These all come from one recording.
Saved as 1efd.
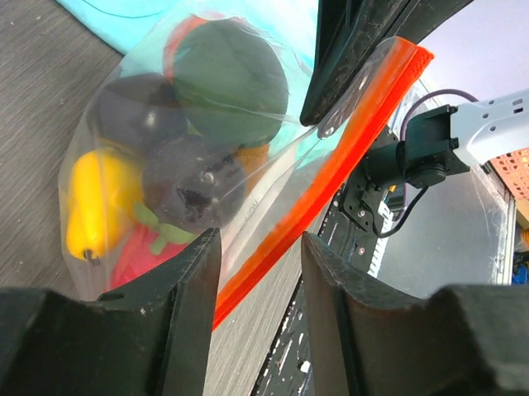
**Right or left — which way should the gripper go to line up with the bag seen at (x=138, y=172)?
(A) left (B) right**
(A) left

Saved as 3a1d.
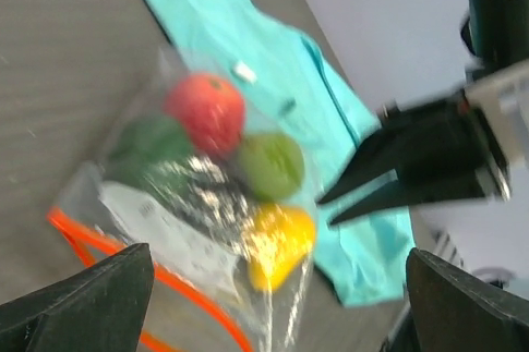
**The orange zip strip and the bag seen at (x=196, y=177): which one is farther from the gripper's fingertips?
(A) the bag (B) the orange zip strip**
(A) the bag

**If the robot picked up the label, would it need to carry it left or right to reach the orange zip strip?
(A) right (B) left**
(B) left

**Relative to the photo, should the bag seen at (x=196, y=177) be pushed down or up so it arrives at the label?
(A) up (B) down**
(B) down

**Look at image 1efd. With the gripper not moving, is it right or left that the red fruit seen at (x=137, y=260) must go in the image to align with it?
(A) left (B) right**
(B) right

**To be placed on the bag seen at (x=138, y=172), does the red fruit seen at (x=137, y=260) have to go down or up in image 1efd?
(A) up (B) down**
(A) up

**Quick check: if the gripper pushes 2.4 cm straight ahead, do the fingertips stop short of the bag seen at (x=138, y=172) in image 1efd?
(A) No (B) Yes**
(B) Yes

